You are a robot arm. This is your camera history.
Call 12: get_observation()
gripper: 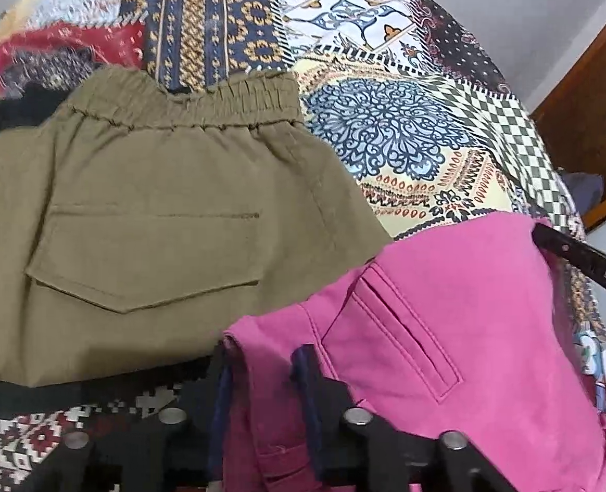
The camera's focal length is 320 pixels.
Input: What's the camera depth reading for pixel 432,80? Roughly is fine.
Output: 297 mm
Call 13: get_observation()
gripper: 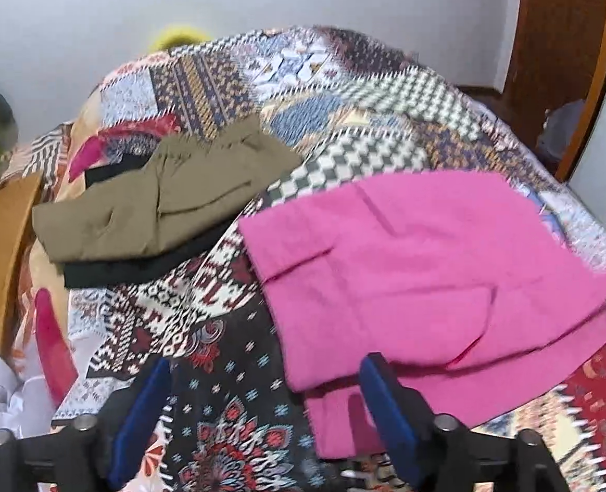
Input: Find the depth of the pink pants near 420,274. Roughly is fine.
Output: 192 mm
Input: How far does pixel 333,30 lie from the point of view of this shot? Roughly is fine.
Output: 623 mm
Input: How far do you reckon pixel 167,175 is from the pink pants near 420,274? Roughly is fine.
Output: 347 mm
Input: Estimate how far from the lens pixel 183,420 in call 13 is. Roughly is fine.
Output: 191 mm
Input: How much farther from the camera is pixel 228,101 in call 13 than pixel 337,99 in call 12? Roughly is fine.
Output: 332 mm
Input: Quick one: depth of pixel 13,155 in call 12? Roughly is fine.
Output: 137 mm
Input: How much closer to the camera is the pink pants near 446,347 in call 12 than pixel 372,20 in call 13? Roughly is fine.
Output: 1241 mm
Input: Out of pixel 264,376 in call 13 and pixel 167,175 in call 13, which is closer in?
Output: pixel 264,376 in call 13
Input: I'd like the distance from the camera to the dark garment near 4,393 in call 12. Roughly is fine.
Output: 98 mm
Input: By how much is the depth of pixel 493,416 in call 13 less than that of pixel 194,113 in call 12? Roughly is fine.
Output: 57 mm
